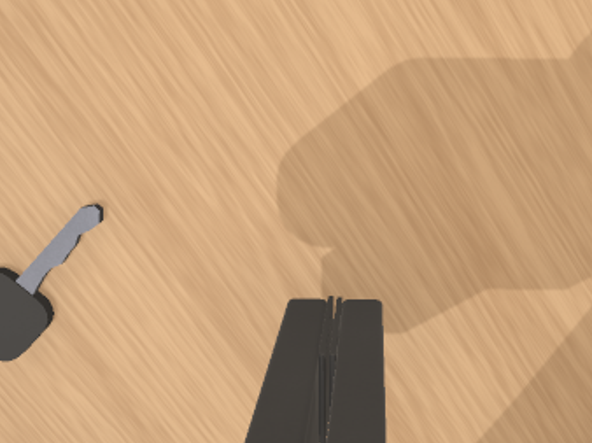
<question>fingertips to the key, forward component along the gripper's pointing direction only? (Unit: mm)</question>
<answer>12 millimetres</answer>
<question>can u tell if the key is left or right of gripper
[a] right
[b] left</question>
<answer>b</answer>
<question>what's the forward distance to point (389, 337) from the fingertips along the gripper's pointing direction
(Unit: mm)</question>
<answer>16 millimetres</answer>
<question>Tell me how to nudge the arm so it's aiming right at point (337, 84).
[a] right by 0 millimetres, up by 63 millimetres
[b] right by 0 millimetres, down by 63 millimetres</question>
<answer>a</answer>
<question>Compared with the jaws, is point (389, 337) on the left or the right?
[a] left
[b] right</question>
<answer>b</answer>
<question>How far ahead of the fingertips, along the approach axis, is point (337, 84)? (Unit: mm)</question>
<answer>17 millimetres</answer>
